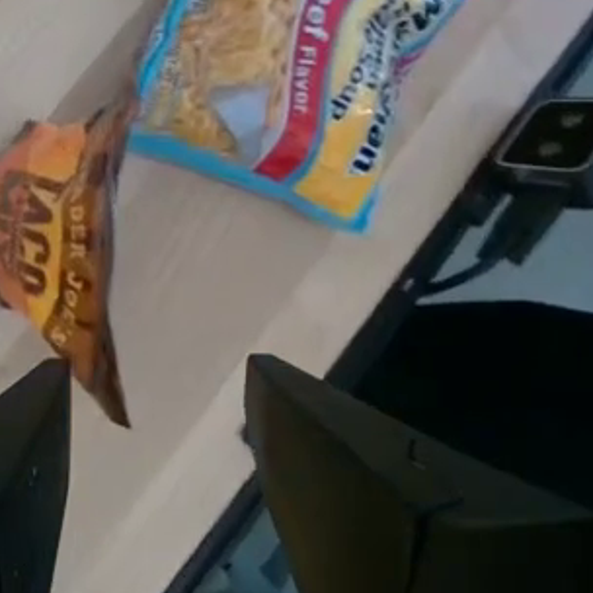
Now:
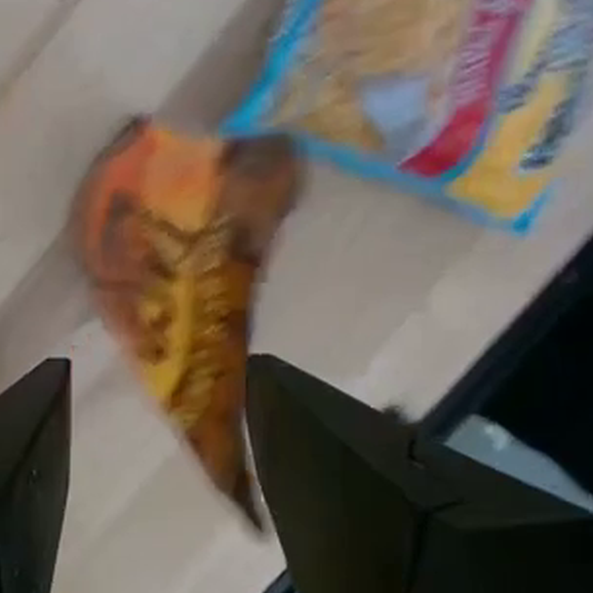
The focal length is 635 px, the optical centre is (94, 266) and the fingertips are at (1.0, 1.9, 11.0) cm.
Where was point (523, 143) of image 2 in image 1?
[351, 148]
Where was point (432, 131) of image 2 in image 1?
[275, 136]
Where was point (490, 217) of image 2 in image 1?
[334, 216]
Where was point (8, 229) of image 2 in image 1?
out of view
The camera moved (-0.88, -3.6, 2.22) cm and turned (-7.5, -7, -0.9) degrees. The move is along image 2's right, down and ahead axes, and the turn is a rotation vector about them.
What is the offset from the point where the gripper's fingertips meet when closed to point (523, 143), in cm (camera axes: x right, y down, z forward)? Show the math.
Same point in image 1: (351, 148)
Lens distortion: small
With the camera's turn undone = (351, 148) rotated by (7.5, 7, 0.9) degrees = (460, 54)
Parallax in y = 54 - 143 = -89 px
Pixels from centre = 54 - 266 = -212 px
Depth = (focal length * move down - pixels from centre * move ahead) / parallax = (635 * (-3.6) - (-212) * 2.22) / (-89) = (-2286 - (-470.64)) / (-89) = -1815.36 / (-89) = 20.4 cm
Right of the camera ≈ 14.0 cm
Down from the camera ≈ -4.0 cm
From the fingertips = (right, down, depth) - fingertips = (14.0, -4.0, 20.4) - (1.0, 1.9, 11.0) = (13.0, -5.9, 9.4) cm
Is that point where the fingertips would close? no
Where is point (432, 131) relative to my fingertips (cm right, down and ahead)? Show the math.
Same point in image 1: (275, 136)
Lens distortion: small
With the camera's turn undone = (275, 136) rotated by (7.5, 7, 0.9) degrees = (374, 42)
Parallax in y = 42 - 131 = -89 px
Pixels from centre = 42 - 266 = -224 px
Depth = (focal length * move down - pixels from centre * move ahead) / parallax = (635 * (-3.6) - (-224) * 2.22) / (-89) = (-2286 - (-497.28)) / (-89) = -1788.72 / (-89) = 20.1 cm
Right of the camera = (x - centre x) * depth / focal length = (432 - 94) * 20.1 / 635 = 10.7 cm
Down from the camera = (y - centre y) * depth / focal length = (131 - 266) * 20.1 / 635 = -4.3 cm
From the fingertips = (right, down, depth) - fingertips = (10.7, -4.3, 20.1) - (1.0, 1.9, 11.0) = (9.7, -6.2, 9.1) cm
Is that point where the fingertips would close? no
